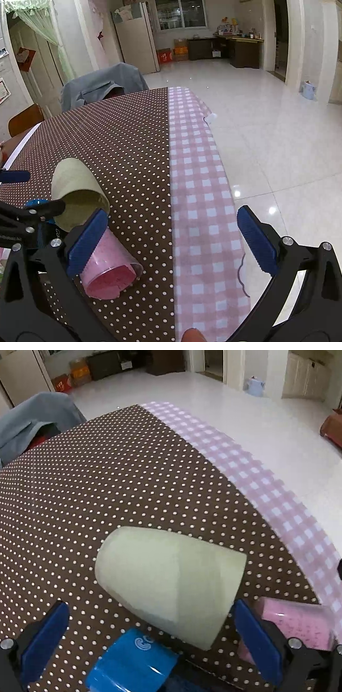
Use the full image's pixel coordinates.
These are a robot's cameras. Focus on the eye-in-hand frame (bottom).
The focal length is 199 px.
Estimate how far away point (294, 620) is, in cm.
10.9
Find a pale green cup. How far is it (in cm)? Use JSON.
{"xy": [174, 587], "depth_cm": 12.1}
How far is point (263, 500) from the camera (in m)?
0.223
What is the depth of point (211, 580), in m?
0.115
